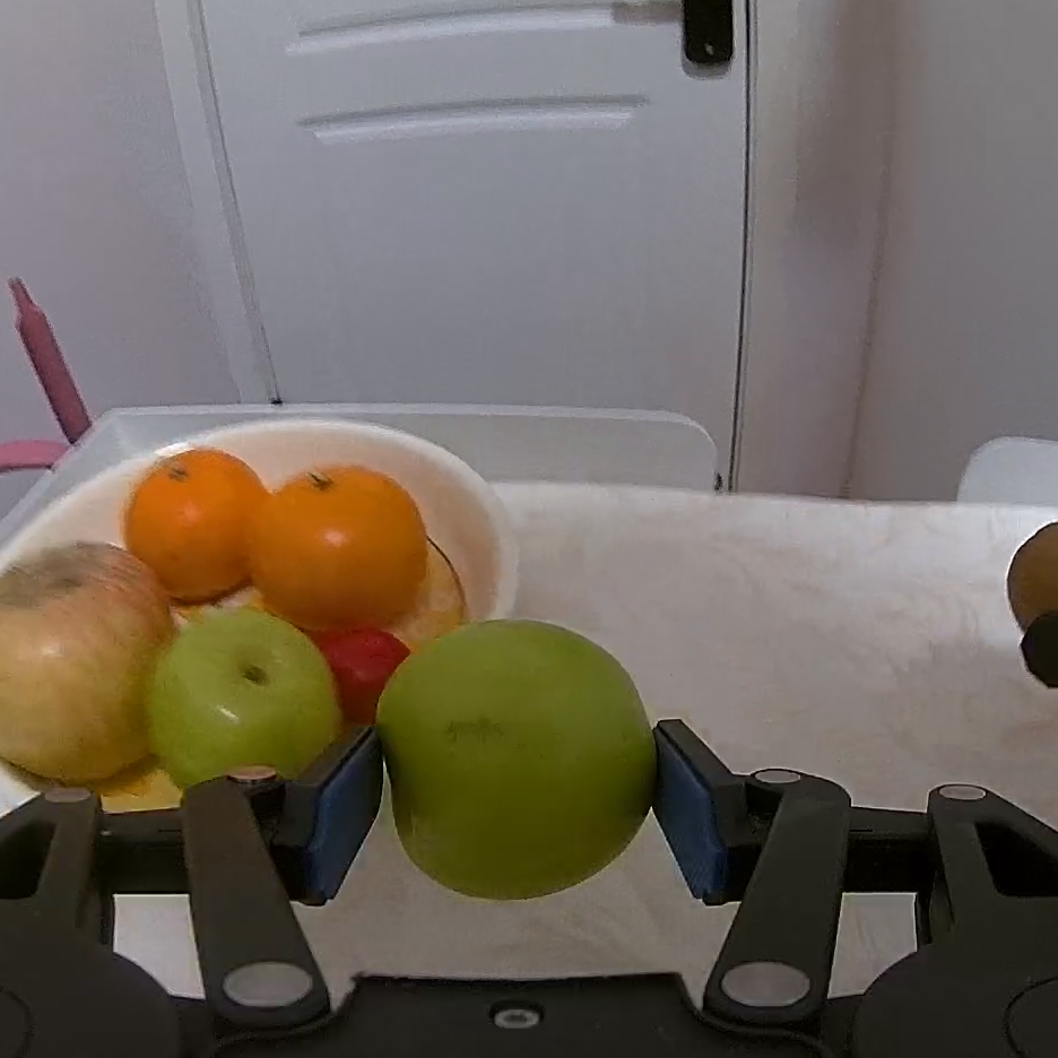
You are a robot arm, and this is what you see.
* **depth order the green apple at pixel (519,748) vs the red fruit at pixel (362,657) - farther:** The red fruit.
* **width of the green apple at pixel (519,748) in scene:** 4 cm.
